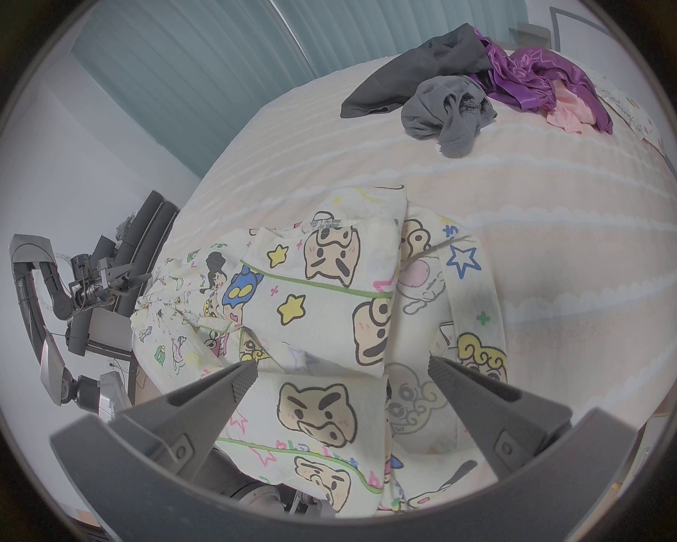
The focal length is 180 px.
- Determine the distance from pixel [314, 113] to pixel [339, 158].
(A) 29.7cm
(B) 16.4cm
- A
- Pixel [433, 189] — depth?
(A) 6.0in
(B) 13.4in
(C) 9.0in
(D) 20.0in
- A
